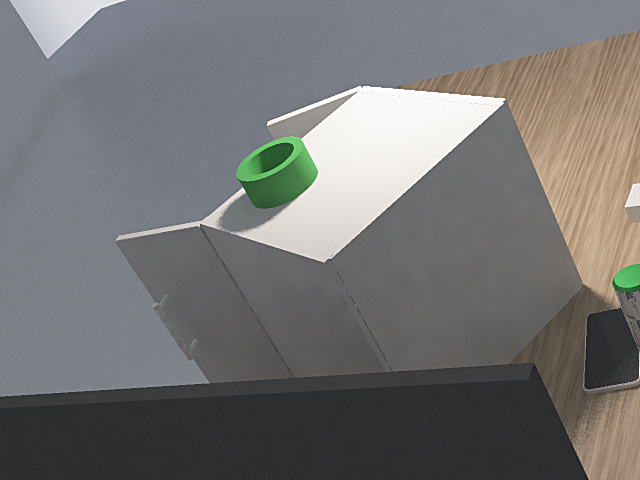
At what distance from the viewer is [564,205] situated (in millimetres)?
1804

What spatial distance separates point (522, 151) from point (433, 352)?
30.0 centimetres

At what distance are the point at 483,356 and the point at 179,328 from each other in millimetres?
503

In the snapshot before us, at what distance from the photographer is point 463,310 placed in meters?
1.479

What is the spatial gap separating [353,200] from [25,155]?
15.078ft

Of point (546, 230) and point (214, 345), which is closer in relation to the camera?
point (546, 230)

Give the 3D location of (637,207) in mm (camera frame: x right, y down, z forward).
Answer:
(482, -49, 1664)

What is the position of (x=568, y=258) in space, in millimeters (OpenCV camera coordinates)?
(359, 27, 1585)

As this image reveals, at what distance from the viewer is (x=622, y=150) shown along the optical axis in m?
1.859

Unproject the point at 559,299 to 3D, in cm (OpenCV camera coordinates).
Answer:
(34.7, 8.6, 158.9)

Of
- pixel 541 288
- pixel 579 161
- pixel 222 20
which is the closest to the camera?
pixel 541 288

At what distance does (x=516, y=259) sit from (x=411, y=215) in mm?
209

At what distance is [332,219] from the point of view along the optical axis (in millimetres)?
1411

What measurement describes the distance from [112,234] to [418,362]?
3114 mm

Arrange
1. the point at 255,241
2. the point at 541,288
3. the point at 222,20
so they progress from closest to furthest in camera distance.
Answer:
the point at 255,241
the point at 541,288
the point at 222,20

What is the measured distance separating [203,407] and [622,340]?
62.6cm

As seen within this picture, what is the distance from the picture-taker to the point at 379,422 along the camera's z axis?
3.408 feet

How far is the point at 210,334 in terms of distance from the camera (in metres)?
1.722

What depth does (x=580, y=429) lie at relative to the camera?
1.387m

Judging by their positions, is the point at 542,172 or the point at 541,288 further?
the point at 542,172

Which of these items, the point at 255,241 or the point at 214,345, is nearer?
the point at 255,241

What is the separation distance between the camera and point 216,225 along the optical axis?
1.547 meters

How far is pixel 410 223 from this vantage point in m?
1.398
